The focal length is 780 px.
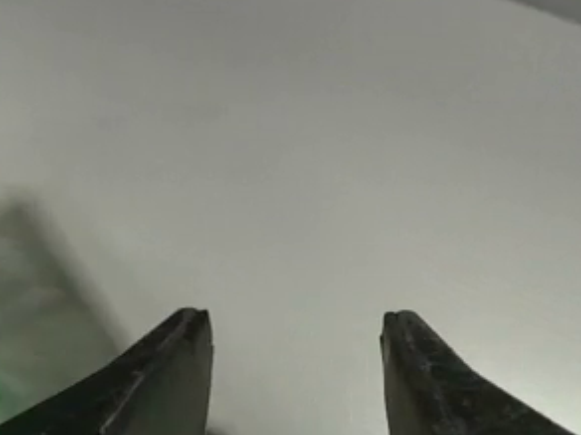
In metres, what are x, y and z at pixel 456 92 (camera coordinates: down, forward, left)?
(-0.066, 0.408, -0.087)

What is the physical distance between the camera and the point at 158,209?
0.38m

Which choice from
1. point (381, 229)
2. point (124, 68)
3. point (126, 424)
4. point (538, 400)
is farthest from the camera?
point (124, 68)

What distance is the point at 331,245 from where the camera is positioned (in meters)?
0.37

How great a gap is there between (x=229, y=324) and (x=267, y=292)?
0.075 feet

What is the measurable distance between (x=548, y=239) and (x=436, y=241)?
5.6 cm

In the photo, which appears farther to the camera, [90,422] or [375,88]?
[375,88]

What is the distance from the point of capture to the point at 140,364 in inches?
4.38

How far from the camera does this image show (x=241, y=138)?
39.2 cm

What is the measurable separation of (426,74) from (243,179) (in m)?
0.11

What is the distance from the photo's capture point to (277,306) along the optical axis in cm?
36.0

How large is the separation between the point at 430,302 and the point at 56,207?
0.19 m

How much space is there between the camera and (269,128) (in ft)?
1.30

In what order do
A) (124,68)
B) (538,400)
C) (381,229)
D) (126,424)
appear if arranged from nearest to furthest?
(126,424) < (538,400) < (381,229) < (124,68)

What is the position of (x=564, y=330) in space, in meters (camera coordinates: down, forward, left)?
(0.054, 0.360, -0.129)

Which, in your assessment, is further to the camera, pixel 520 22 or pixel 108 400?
pixel 520 22

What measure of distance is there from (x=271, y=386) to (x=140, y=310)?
130mm

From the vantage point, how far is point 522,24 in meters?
0.43

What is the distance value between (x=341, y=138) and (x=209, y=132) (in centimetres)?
6.6

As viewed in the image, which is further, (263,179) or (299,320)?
(263,179)

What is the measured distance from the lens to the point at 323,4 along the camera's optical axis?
1.396 feet

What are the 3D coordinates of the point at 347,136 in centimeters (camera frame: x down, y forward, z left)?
(-4.1, 39.5, -2.9)

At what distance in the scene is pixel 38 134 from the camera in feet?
1.28
